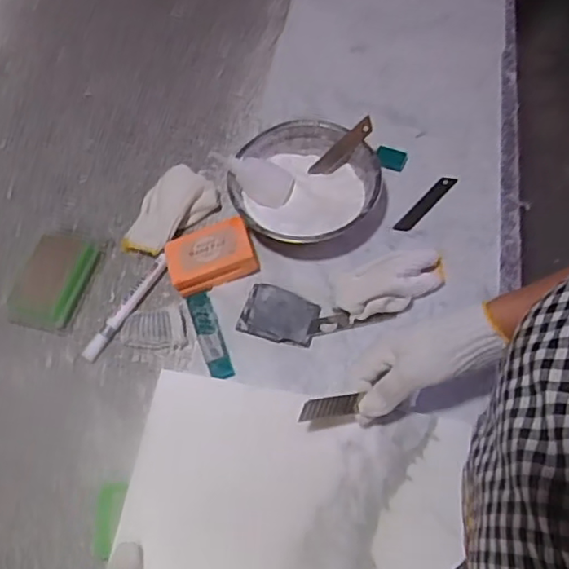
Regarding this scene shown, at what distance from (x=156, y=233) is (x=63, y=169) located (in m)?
0.175

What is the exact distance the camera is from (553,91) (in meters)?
1.820

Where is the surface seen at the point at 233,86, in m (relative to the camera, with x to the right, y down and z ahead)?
(-0.069, -0.270, 0.829)

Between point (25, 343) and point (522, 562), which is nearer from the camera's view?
point (522, 562)

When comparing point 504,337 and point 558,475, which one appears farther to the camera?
point 504,337

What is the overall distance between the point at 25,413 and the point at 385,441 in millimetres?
358

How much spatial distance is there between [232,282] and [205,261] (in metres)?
0.039

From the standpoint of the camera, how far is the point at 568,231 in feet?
5.255

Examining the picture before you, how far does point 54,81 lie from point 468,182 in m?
0.581

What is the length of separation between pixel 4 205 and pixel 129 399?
31.7 centimetres

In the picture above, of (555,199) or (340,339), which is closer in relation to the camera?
(340,339)

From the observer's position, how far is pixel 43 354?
0.652 metres

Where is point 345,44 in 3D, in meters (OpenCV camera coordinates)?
(0.084, -0.333, 0.847)

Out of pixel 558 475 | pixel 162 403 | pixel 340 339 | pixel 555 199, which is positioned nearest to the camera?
pixel 558 475

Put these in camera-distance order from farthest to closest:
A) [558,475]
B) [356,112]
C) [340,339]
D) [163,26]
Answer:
[163,26] > [356,112] > [340,339] > [558,475]

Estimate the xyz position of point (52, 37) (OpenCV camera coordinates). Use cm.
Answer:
(-34.7, -37.0, 91.2)

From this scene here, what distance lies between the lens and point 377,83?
80.9 centimetres

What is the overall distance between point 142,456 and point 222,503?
80 mm

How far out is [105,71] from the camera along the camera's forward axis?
2.805 ft

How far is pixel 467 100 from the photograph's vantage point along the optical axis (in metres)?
0.787

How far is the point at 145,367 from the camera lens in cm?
62.5

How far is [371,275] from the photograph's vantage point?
0.620 meters

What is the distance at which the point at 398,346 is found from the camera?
1.718ft
